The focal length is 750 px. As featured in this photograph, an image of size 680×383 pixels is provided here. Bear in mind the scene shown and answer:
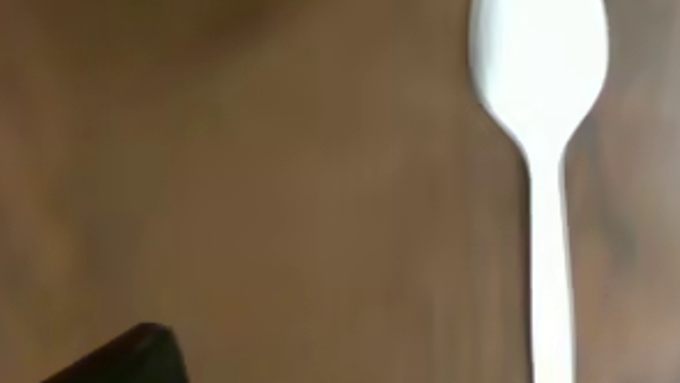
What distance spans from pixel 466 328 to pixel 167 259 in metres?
0.10

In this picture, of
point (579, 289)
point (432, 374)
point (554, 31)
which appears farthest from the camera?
point (432, 374)

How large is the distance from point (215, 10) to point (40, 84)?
0.06m

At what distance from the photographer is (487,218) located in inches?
8.81

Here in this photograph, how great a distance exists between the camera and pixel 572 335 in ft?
0.76

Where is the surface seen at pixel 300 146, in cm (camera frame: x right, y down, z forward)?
(-1.1, -1.4, 22.9)

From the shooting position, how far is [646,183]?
209mm

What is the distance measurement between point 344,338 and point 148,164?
82mm

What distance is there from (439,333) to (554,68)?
92 millimetres

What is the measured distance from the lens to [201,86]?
230 mm

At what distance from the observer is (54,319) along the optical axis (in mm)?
268

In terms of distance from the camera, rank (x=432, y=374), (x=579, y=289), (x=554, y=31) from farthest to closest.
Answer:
1. (x=432, y=374)
2. (x=579, y=289)
3. (x=554, y=31)

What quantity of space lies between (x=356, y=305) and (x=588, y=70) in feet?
0.34

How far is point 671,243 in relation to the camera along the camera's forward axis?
0.21 metres

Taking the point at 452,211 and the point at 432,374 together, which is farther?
the point at 432,374

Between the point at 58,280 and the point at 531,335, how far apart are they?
15.3 centimetres

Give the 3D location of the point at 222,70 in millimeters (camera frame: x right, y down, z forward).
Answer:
(-34, -36, 226)

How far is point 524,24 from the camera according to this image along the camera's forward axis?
20.2 centimetres

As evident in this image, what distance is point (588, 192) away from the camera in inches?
8.43

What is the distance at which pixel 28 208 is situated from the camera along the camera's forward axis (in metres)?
0.26

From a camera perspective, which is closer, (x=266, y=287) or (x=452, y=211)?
(x=452, y=211)

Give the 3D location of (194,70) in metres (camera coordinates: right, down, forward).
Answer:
(-0.042, -0.036, 0.228)
